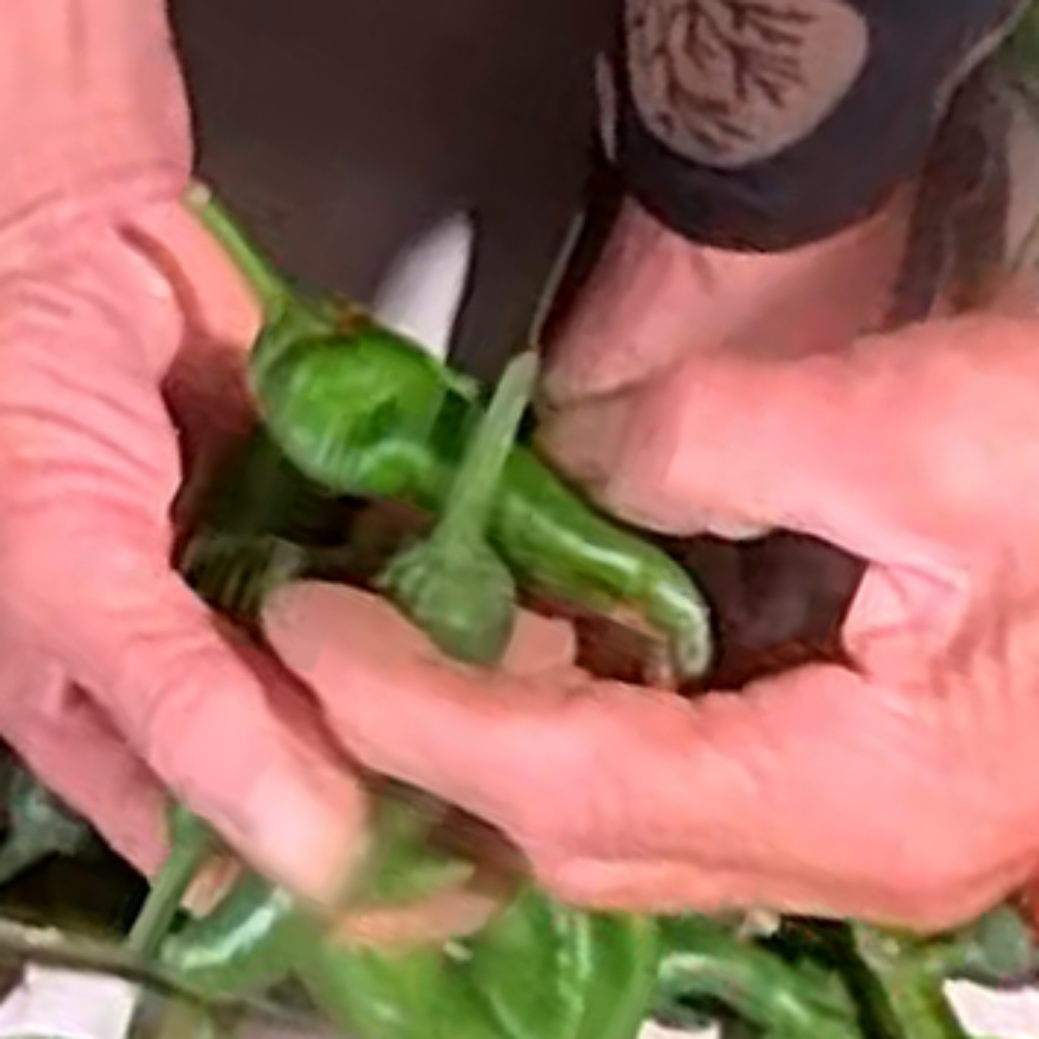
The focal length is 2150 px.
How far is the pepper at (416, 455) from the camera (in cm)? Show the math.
Opposite edges: (189, 578), (694, 578)
Physical size ≈ 6.9 cm
Size in pixels = 694 - 189 = 505 px
Distance from the camera = focal length * physical size / size in pixels = 2150 * 6.9 / 505 = 29.4 cm
